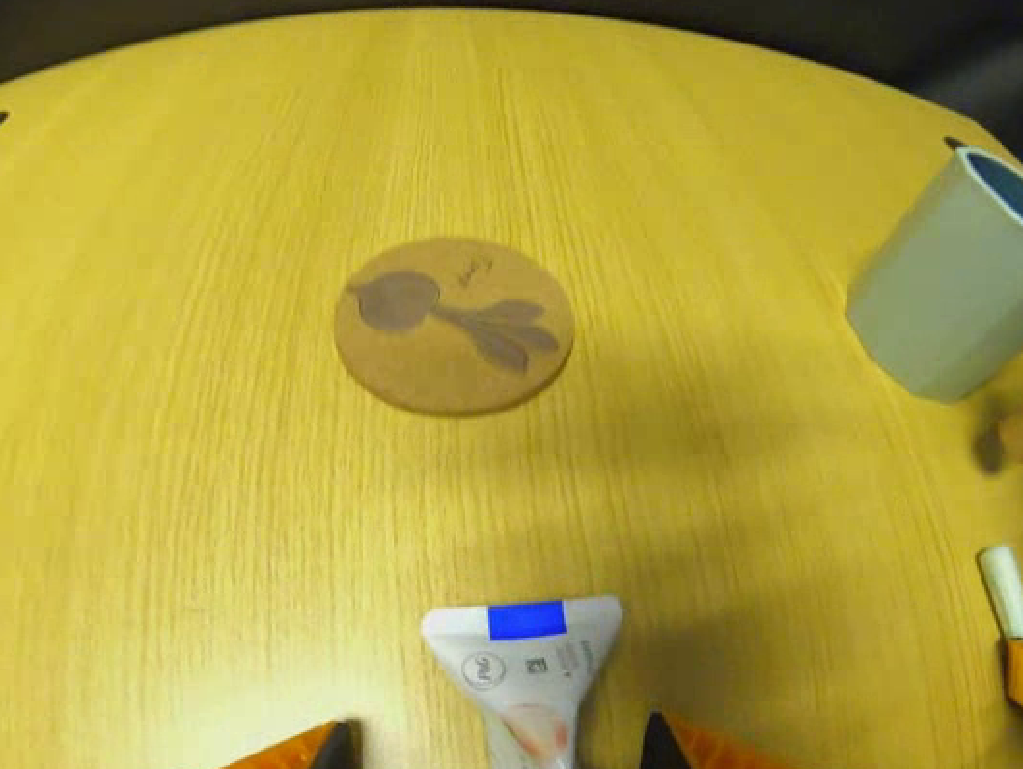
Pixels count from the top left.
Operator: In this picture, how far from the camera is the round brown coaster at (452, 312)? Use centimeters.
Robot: 21.2
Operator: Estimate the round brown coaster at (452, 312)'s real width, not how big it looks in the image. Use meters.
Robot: 0.084
